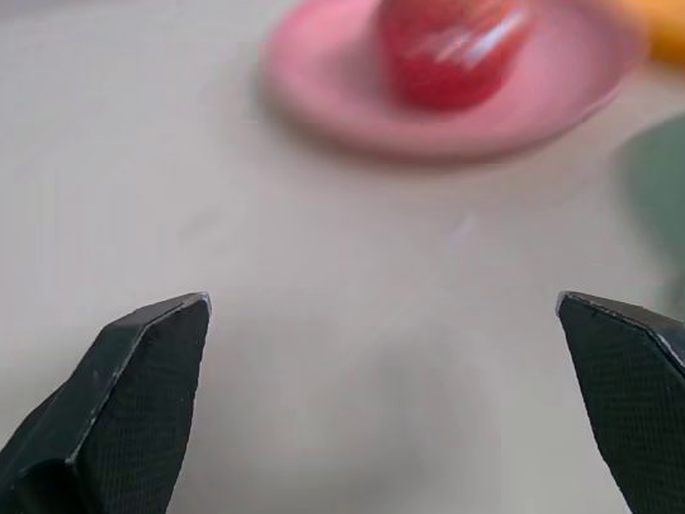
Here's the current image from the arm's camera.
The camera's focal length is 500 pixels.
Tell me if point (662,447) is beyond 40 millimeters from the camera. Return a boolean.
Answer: True
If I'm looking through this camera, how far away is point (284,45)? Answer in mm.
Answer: The camera is 300 millimeters from point (284,45).
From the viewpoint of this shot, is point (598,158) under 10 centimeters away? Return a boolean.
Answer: False
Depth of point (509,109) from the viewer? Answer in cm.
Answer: That's 25.8 centimeters.
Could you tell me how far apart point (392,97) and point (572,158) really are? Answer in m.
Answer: Straight line: 0.098 meters.
